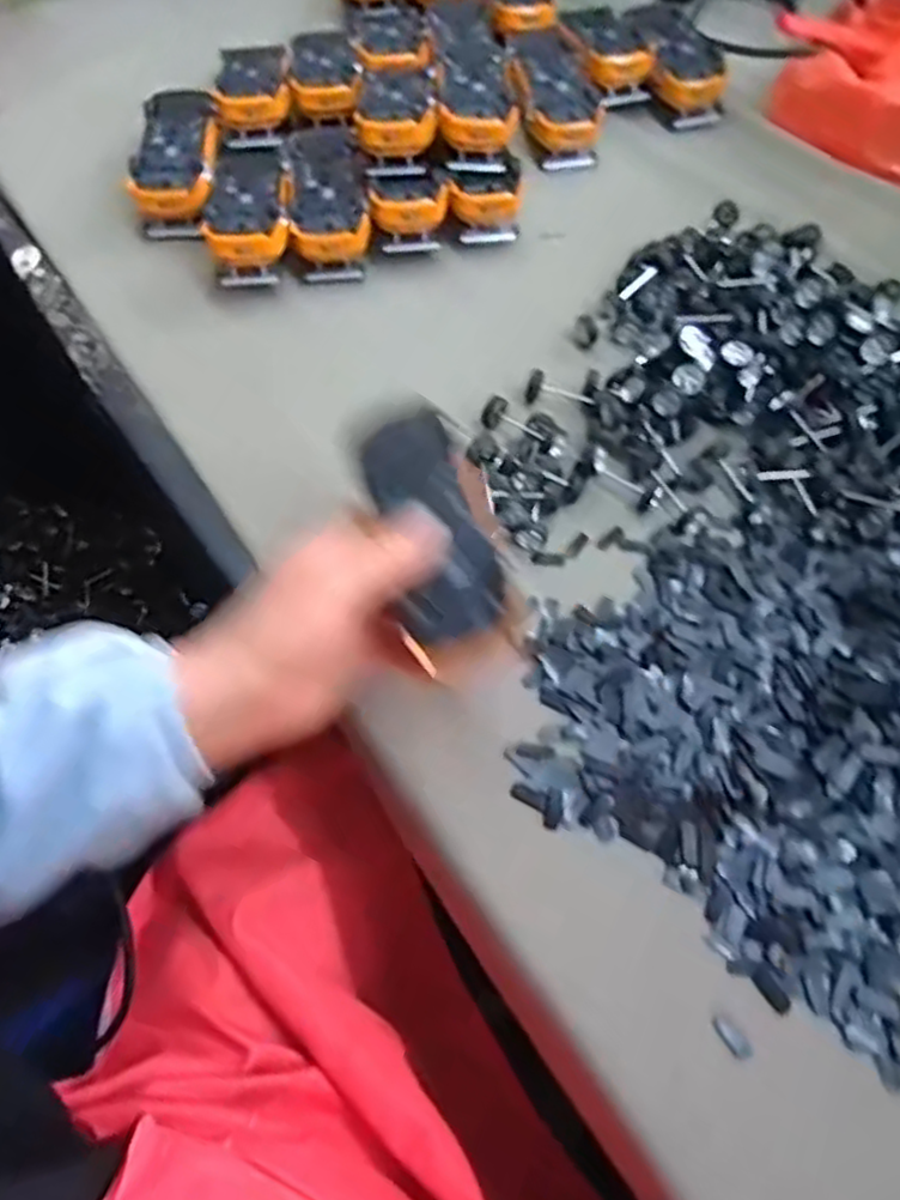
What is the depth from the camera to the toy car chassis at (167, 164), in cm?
60.2
